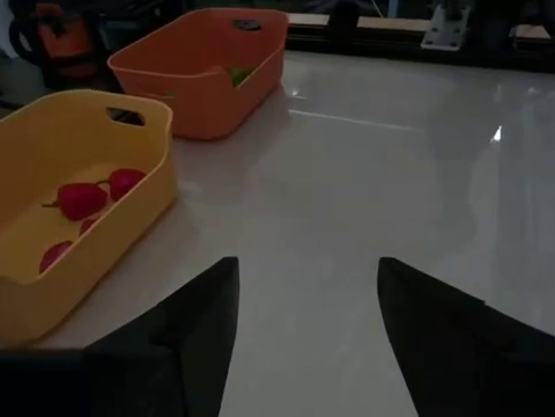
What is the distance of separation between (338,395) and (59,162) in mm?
317

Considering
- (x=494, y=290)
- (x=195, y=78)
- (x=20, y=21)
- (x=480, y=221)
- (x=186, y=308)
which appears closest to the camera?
(x=186, y=308)

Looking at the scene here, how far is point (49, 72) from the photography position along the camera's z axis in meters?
2.484

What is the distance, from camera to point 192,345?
6.5cm

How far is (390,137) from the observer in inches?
15.49

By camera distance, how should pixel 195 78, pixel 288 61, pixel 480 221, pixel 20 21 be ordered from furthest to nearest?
pixel 20 21, pixel 288 61, pixel 195 78, pixel 480 221

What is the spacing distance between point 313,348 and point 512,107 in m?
0.361

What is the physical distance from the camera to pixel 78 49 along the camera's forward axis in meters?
2.327

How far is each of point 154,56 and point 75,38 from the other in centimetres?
230.8

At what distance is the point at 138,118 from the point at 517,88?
1.415ft

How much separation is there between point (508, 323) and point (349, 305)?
7.63 inches

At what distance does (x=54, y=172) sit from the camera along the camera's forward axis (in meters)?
0.351

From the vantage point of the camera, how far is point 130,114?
34.4 centimetres

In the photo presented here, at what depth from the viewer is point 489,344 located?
6.0 cm

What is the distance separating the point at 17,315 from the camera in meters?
0.224

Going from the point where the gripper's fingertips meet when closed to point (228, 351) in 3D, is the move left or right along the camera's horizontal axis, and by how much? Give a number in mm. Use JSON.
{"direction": "left", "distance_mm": 23}

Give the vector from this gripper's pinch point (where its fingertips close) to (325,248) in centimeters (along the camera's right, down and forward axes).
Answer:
(2.7, 1.1, 18.5)

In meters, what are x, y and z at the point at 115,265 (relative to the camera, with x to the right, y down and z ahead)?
(-0.130, 0.046, 0.299)

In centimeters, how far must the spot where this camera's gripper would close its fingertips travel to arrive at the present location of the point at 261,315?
15.8

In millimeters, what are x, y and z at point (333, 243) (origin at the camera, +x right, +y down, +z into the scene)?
(44, 28, 296)

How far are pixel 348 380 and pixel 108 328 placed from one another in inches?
6.55

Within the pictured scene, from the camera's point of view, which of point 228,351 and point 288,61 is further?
point 288,61

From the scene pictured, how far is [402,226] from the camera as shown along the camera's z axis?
0.992 feet

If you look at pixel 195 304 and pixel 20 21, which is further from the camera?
pixel 20 21

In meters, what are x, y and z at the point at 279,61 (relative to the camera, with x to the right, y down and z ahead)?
(0.002, -0.183, 0.469)

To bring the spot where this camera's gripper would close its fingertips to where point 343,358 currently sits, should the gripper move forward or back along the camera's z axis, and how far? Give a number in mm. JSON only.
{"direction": "forward", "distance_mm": 120}
